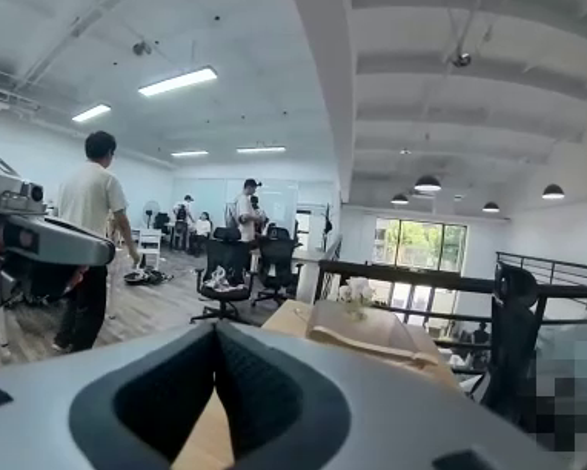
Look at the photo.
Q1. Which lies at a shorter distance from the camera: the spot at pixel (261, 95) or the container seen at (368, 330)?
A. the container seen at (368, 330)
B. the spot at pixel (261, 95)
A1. A

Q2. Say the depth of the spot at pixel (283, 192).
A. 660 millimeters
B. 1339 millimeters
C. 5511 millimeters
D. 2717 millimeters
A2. C

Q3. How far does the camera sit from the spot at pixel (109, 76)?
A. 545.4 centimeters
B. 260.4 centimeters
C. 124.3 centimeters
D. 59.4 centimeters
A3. B

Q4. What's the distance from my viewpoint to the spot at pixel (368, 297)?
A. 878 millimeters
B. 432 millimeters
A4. A

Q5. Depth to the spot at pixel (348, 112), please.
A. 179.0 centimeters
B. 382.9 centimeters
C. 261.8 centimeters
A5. A

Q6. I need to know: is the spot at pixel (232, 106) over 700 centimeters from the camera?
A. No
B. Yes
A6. A

